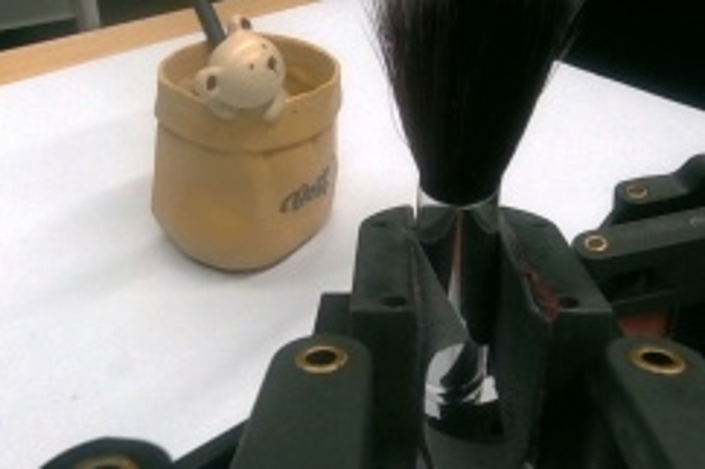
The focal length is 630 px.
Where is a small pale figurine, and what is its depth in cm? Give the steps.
Pixel: (237, 83)
Edges: (210, 53), (283, 101)
Size in the image = sqrt((283 - 210)^2 + (101 - 53)^2) = 87 px
Real size: about 3.1 cm
Depth = focal length * real size / size in the image = 630 * 3.1 / 87 = 22.4 cm
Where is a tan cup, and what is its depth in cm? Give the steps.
Pixel: (246, 170)
Edges: (157, 149), (334, 155)
Size in the image = sqrt((334 - 157)^2 + (155 - 149)^2) = 177 px
Real size: about 7.3 cm
Depth = focal length * real size / size in the image = 630 * 7.3 / 177 = 26.0 cm
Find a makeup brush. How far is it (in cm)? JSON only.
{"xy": [208, 10], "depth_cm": 27.1}
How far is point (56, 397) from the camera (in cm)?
21.8
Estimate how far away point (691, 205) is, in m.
0.158
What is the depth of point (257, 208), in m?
0.256
